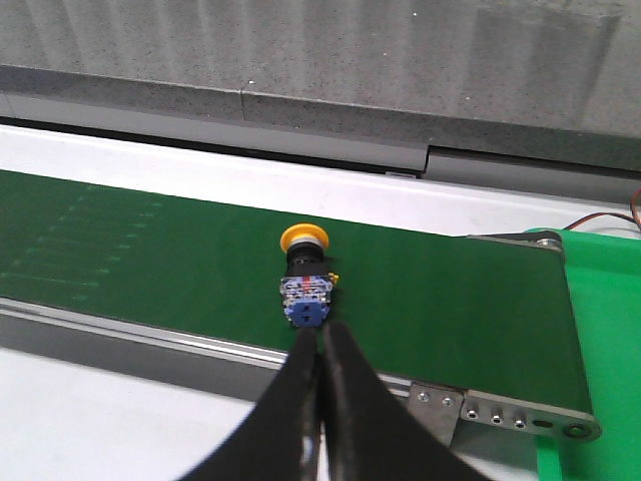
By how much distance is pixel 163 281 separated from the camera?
1.275 feet

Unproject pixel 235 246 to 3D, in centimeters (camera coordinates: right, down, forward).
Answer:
(-6.9, 1.5, 41.9)

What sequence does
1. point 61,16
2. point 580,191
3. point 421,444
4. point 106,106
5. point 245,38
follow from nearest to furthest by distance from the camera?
point 421,444 < point 580,191 < point 106,106 < point 245,38 < point 61,16

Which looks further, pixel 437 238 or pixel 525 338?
pixel 437 238

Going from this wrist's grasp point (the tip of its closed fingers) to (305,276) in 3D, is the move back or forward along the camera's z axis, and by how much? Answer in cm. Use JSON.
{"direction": "forward", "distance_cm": 23.0}

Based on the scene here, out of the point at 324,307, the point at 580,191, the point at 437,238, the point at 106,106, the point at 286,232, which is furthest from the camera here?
the point at 106,106

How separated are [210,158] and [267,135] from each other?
8.6 cm

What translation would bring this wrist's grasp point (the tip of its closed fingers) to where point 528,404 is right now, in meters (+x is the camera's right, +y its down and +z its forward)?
(0.128, 0.077, 0.192)

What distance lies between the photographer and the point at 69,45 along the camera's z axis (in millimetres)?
709

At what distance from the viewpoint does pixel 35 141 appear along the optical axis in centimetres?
68.8

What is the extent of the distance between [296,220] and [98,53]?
43.5 cm

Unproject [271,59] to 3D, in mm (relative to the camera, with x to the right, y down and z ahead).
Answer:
(-61, -227, 664)

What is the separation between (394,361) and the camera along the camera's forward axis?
333mm

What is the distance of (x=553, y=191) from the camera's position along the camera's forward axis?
1.955 feet

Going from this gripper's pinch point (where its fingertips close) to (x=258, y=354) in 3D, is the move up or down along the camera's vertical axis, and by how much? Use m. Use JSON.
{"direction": "down", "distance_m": 0.055}

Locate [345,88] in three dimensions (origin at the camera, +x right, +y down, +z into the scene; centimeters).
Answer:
(3.4, -17.0, 59.9)

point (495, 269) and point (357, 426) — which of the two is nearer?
point (357, 426)

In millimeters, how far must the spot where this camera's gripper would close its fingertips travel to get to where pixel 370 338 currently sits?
238

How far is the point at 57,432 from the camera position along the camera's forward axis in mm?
371

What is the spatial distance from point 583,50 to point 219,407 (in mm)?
675

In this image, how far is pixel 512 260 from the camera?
0.407 m

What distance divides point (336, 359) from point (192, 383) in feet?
1.084

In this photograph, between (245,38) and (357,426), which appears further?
(245,38)

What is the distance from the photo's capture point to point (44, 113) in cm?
67.9

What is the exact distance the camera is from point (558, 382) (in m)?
0.320

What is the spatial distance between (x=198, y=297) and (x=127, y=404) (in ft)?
0.343

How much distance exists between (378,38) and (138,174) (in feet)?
1.289
